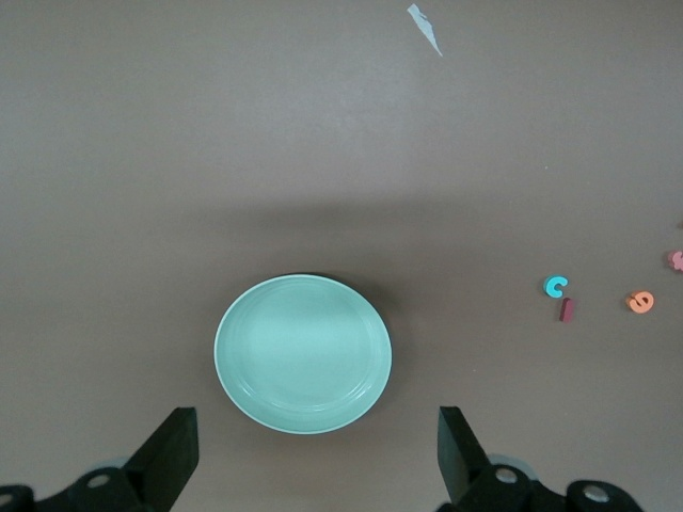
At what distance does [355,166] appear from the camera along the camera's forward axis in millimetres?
432

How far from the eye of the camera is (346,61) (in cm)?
40.6

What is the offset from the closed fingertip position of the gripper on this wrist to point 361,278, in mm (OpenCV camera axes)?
(29, -42, 298)

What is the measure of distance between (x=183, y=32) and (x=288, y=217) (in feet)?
0.67

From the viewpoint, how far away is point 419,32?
39.9cm

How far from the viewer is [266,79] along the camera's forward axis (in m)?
0.41

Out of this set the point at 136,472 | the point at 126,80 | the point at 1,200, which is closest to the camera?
the point at 136,472

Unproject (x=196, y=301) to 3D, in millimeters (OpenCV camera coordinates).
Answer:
(-168, 46, 468)

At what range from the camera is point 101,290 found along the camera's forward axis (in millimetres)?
464

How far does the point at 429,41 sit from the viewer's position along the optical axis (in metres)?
0.40

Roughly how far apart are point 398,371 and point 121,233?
13.80 inches

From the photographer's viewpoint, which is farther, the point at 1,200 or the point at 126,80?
the point at 1,200

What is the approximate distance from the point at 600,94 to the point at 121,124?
1.600 feet

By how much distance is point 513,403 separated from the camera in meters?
0.50

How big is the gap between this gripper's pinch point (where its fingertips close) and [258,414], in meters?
0.35

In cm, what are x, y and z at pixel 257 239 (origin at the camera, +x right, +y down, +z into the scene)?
(-9.5, -2.3, 45.0)

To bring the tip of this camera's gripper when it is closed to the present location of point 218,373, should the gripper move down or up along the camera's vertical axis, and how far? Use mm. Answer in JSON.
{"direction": "down", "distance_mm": 64}

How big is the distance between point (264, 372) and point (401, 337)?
166 millimetres

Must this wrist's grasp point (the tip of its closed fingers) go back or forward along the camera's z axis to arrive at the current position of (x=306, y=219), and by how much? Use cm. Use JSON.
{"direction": "forward", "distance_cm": 28.1}

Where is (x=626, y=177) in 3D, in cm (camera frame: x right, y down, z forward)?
(30.0, -8.8, 43.5)

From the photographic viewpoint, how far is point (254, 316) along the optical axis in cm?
46.6

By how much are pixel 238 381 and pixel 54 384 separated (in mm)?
227

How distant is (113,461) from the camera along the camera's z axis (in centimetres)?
52.2

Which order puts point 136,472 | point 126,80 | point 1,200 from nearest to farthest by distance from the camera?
point 136,472, point 126,80, point 1,200

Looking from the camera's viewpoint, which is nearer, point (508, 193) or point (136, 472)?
point (136, 472)

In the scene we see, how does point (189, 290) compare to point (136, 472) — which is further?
point (189, 290)

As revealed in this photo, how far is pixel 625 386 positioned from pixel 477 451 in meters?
0.50
